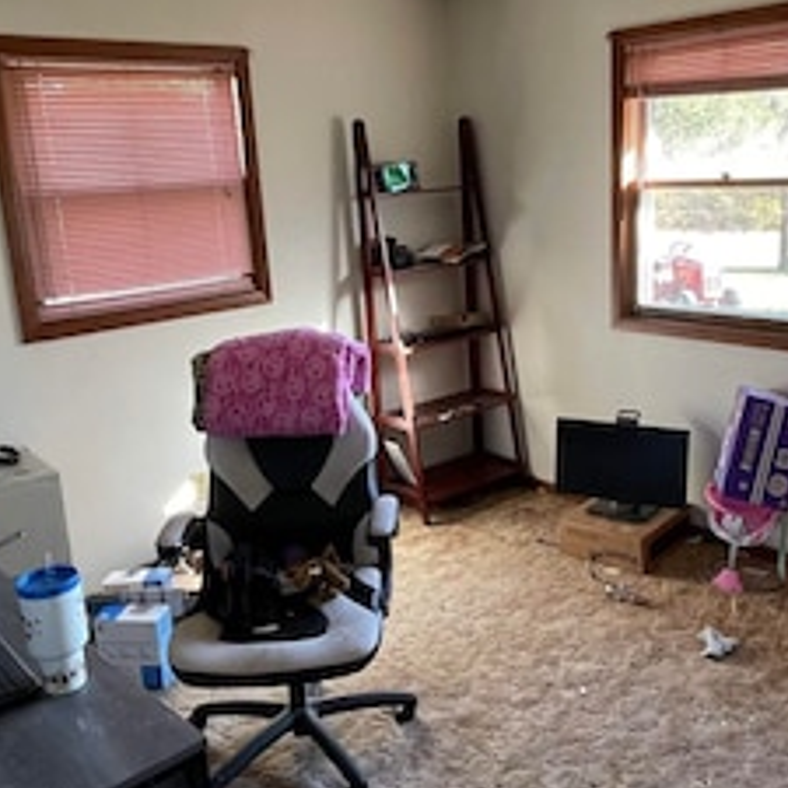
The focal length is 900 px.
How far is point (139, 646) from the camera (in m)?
2.750
